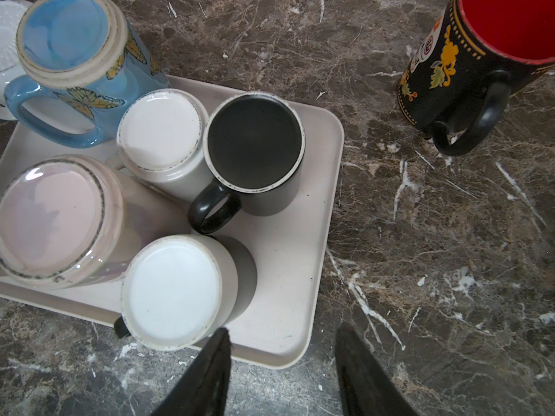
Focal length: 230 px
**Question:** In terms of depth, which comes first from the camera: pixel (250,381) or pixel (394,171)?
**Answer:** pixel (250,381)

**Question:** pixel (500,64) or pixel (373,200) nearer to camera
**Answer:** pixel (500,64)

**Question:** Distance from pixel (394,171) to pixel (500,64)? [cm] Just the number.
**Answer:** 12.2

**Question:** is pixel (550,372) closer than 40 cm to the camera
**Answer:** Yes.

